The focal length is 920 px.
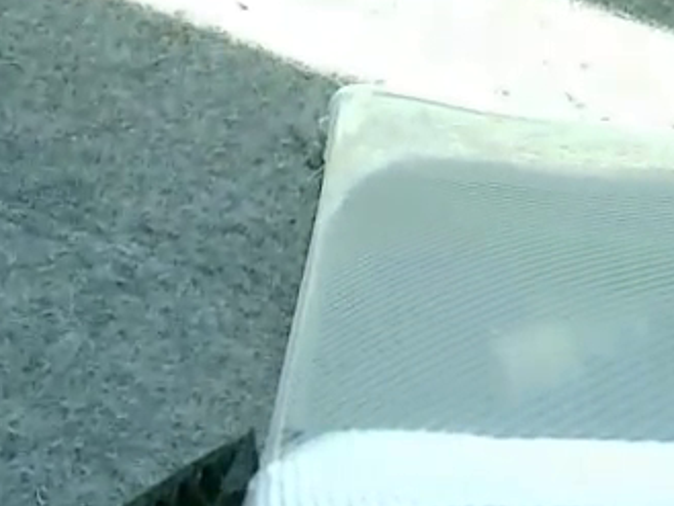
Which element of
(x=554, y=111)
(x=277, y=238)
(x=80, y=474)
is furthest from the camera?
(x=554, y=111)

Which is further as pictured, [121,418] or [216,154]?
[216,154]

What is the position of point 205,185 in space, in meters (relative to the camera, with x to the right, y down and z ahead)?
(-0.041, -0.021, 0.289)

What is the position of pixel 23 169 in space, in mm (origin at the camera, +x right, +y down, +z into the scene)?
(-97, -26, 284)

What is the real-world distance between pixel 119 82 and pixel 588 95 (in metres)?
0.15

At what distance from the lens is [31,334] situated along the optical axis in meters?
0.27

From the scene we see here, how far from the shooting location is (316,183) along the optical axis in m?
0.29

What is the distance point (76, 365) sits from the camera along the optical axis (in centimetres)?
26.3

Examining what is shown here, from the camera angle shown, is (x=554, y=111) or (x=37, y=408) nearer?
(x=37, y=408)

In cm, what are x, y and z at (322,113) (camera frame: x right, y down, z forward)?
(-0.5, -4.5, 30.3)

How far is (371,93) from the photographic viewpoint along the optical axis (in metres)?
0.31

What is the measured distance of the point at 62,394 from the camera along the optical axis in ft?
0.85

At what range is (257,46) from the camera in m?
0.31

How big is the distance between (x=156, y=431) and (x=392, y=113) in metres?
0.13

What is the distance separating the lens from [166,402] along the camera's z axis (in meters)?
0.26

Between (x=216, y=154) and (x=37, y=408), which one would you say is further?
(x=216, y=154)

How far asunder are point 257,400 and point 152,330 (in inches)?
1.47

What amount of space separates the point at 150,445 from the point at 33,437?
1.29 inches

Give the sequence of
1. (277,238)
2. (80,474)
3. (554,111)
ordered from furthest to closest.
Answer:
(554,111)
(277,238)
(80,474)

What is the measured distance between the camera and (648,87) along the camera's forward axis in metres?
0.32

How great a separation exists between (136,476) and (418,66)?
0.16m

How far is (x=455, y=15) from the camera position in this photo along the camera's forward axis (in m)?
0.32

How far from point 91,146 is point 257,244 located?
61mm
